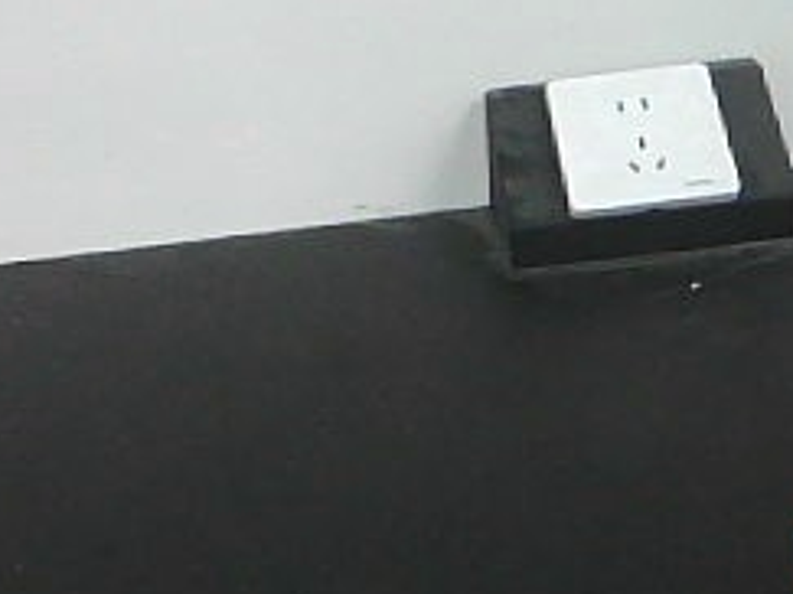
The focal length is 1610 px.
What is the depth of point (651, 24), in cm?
86.0
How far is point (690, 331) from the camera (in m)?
0.747
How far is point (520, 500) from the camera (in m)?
0.637
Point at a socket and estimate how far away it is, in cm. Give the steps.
Location: (634, 132)
Endpoints: (559, 150), (724, 130)
Apparent size = √((724 - 559)² + (150 - 130)²) = 166 px
Real size ≈ 8.5 cm
Distance = focal length × real size / apparent size = 1610 × 8.5 / 166 = 82.4 cm
